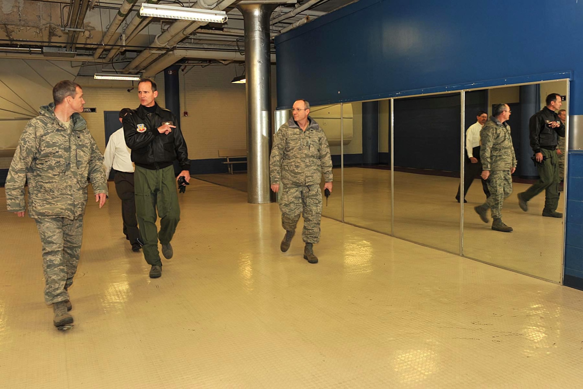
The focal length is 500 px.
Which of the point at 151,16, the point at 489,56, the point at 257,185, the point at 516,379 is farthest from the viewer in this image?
the point at 257,185

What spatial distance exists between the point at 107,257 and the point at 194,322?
239 cm

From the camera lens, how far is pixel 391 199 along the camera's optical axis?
6.50 m

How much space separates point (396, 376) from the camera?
2773 mm

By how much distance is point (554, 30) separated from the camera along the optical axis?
4238 mm

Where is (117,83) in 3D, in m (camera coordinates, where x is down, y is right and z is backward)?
(-3.38, -5.27, -15.31)

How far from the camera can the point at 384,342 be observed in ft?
10.6

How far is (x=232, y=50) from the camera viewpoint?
11883 mm

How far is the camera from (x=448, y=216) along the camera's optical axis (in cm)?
564

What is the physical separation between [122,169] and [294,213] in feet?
6.88

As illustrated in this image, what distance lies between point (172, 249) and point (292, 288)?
140 centimetres

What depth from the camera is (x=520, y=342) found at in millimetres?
3166

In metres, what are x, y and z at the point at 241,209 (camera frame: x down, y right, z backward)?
(0.26, -0.88, -8.90)

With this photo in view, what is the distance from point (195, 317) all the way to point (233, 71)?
13908mm

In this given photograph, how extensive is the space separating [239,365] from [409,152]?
4.04 meters

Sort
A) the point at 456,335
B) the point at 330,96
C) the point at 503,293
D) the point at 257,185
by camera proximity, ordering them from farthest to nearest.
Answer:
the point at 257,185 → the point at 330,96 → the point at 503,293 → the point at 456,335

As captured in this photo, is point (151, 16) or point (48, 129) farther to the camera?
point (151, 16)

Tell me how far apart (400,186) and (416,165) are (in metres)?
0.38

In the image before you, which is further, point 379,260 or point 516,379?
point 379,260

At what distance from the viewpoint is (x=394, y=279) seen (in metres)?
4.58

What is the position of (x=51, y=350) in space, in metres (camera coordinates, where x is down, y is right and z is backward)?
(0.99, -1.53, -3.21)

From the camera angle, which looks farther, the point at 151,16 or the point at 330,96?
the point at 330,96

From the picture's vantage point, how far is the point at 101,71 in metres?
15.1
